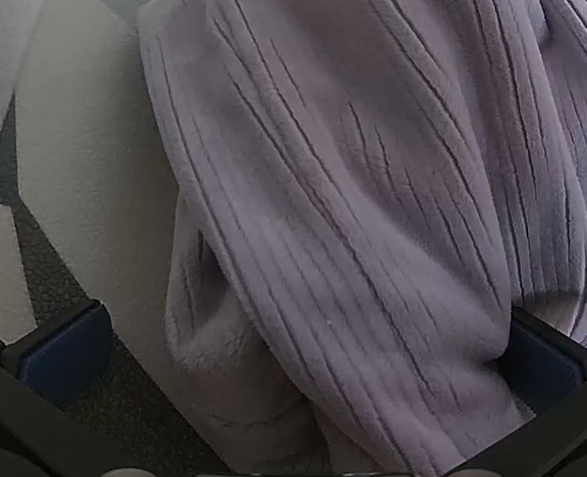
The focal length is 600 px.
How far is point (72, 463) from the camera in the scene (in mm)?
68

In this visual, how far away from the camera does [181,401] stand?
0.162 metres

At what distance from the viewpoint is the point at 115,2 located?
190 millimetres

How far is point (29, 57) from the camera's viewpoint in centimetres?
17.0

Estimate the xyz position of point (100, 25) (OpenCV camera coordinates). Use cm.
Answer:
(-6.6, -7.1, 18.5)

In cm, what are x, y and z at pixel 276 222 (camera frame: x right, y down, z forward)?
(-0.3, -0.3, 11.9)

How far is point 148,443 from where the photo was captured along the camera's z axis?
0.505 ft

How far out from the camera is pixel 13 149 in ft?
0.523

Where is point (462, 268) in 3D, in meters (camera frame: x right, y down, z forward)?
(0.034, 0.007, 0.118)

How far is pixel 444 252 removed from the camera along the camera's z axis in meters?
0.118

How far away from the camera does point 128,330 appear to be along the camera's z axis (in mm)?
161

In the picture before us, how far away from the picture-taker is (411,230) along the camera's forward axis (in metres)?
0.119
